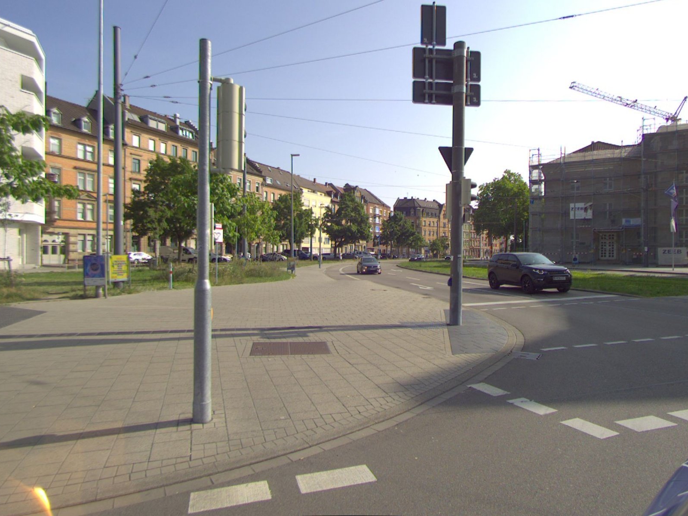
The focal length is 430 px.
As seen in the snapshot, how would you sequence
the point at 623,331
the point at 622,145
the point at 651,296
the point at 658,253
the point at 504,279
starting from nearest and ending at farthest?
1. the point at 623,331
2. the point at 651,296
3. the point at 504,279
4. the point at 658,253
5. the point at 622,145

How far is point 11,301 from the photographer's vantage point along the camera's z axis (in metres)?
11.6

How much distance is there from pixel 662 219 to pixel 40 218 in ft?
209

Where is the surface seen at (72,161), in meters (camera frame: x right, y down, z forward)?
(-32.97, -11.35, 52.54)

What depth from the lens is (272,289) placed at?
1659 cm

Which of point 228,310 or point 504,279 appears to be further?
point 504,279

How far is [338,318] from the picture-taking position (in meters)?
9.84

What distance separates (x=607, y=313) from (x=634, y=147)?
52542 millimetres

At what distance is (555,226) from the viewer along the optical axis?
2096 inches

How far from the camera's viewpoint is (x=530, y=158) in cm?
5448

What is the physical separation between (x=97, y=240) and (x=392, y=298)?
30.6 ft

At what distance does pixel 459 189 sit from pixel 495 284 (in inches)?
474

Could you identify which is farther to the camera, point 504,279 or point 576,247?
point 576,247

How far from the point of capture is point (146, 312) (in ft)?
33.3

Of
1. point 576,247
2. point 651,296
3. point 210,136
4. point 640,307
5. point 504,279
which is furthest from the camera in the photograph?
point 576,247

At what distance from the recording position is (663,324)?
9.31 m

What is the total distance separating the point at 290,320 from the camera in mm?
9415

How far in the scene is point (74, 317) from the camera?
9.37 meters

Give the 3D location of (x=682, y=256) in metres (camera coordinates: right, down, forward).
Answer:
(34.30, -0.17, 42.48)

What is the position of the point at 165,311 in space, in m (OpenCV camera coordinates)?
(-4.26, 1.25, 10.34)

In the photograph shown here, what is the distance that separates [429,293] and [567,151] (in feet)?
147

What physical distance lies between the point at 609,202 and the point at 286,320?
180 feet

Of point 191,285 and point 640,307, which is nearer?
point 640,307
